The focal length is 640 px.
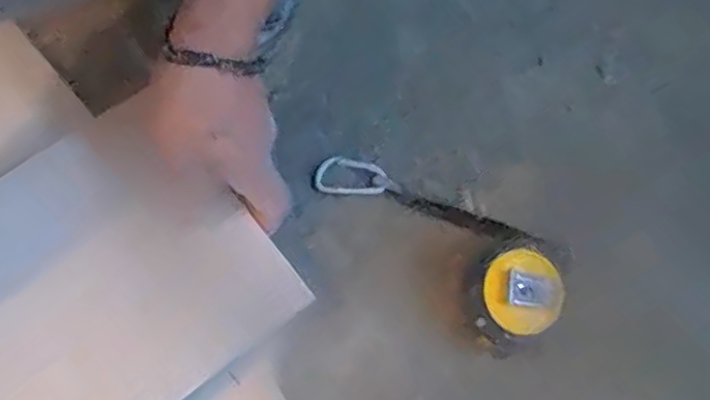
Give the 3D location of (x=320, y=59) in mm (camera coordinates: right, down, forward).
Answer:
(-28, -113, 521)

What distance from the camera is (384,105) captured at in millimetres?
508

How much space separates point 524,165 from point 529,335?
13.9 cm

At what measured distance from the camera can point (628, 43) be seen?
0.511m

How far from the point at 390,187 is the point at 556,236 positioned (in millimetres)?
126

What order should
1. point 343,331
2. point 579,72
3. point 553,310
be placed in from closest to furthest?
point 553,310 < point 343,331 < point 579,72

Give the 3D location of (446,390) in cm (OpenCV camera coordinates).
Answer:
(6.3, 13.0, 43.4)

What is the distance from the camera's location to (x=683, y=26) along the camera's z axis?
1.680 ft

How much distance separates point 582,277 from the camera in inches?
17.53

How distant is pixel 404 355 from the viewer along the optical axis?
44.7 cm

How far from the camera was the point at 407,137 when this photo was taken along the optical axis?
50.0 centimetres

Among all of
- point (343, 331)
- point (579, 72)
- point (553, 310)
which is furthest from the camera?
point (579, 72)

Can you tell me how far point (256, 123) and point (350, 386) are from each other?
19.1 centimetres

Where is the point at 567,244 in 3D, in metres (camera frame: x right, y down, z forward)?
(0.153, 0.032, 0.455)

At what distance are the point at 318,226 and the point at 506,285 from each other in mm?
146

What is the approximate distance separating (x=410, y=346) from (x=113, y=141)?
10.51 inches

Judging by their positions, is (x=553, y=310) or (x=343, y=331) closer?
(x=553, y=310)

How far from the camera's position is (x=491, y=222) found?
1.534 ft

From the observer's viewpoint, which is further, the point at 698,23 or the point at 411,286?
the point at 698,23

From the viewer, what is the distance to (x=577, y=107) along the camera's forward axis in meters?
0.496

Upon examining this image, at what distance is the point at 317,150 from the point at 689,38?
0.311 metres

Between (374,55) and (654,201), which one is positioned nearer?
(654,201)

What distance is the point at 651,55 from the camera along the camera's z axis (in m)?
0.505
